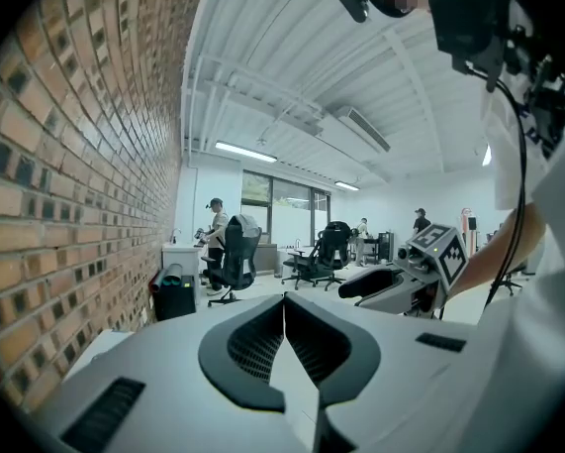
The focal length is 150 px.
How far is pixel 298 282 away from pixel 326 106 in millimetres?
3239

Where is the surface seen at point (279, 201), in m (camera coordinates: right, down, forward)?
(-0.088, -0.728, 4.334)

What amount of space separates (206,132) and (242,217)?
1890 millimetres

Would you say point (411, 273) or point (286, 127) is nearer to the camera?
point (411, 273)

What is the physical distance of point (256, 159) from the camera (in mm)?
3481

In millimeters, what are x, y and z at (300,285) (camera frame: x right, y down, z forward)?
(347, 1169, 2822)

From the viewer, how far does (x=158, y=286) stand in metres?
1.04

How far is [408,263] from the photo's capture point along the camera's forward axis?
19.2cm

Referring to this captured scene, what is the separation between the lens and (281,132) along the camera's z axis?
8.443 feet

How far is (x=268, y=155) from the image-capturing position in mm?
2742

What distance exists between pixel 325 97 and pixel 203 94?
1.67 m

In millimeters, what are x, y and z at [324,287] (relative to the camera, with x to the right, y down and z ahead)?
(795, 1186, 2717)

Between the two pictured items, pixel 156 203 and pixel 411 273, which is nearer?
pixel 411 273

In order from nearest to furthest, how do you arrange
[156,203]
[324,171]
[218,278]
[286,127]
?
1. [156,203]
2. [218,278]
3. [286,127]
4. [324,171]

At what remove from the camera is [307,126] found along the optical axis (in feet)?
7.49

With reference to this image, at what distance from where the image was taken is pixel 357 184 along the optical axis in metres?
4.74

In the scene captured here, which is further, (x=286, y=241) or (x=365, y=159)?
(x=286, y=241)

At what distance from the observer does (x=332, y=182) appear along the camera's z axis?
193.21 inches

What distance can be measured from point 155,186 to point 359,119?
2714mm

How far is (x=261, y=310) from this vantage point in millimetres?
81

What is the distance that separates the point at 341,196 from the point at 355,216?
88.5cm

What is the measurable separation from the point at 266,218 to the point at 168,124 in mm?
3224

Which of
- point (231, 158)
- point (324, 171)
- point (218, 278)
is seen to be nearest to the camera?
point (218, 278)
